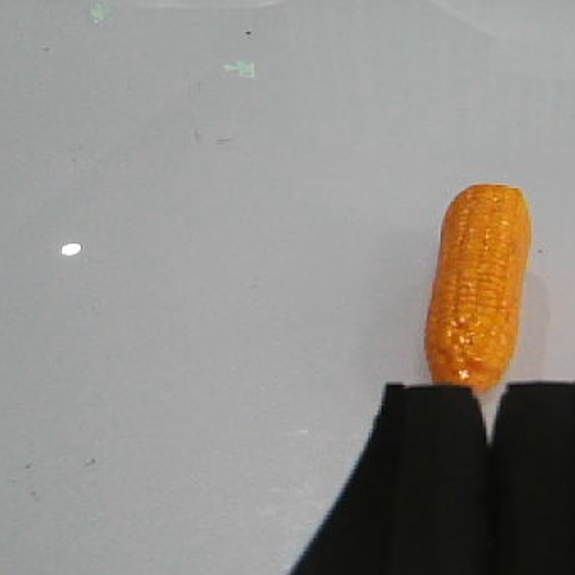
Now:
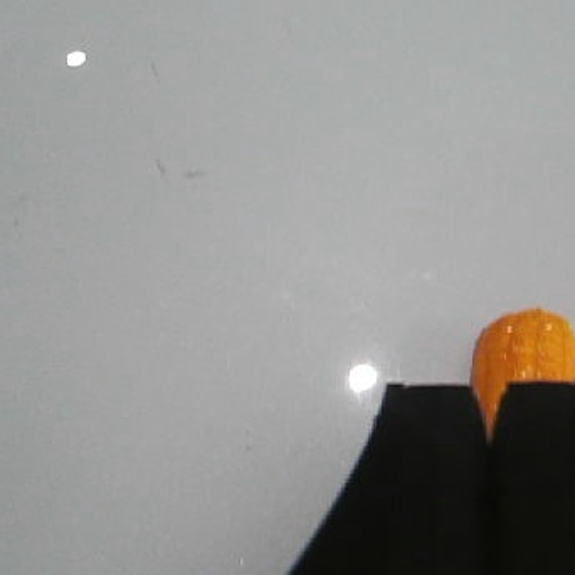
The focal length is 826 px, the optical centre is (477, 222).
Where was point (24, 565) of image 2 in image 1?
[56, 340]
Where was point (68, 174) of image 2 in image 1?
[119, 135]
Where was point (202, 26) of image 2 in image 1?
[239, 64]
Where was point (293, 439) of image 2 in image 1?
[290, 281]
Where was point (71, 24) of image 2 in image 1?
[131, 58]
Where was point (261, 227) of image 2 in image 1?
[276, 170]
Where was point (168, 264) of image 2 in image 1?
[197, 186]
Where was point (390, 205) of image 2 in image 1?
[383, 162]
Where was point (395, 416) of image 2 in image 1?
on the gripper
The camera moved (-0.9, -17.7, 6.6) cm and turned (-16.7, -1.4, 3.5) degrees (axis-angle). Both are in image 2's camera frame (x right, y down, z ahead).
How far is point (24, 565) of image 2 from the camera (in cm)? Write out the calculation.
Match in image 1: (56, 340)
Lens distortion: small
Corrected for the turn = (56, 340) rotated by (16.7, 1.4, -3.5) degrees = (83, 122)
Disparity in y = 122 − 565 = -443 px
Pixels from centre = 122 − 222 = -100 px
Depth = (focal length × move down − pixels from centre × move ahead) / disparity = (826 × (-17.7) − (-100) × 6.6) / (-443) = (-14620.2 − (-660)) / (-443) = -13960.2 / (-443) = 31.5 cm
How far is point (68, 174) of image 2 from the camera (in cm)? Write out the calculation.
Match in image 1: (119, 135)
Lens distortion: small
Corrected for the turn = (119, 135) rotated by (16.7, 1.4, -3.5) degrees = (105, -97)
Disparity in y = -97 − 174 = -271 px
Pixels from centre = -97 − 222 = -319 px
Depth = (focal length × move down − pixels from centre × move ahead) / disparity = (826 × (-17.7) − (-319) × 6.6) / (-271) = (-14620.2 − (-2105.4)) / (-271) = -12514.8 / (-271) = 46.2 cm
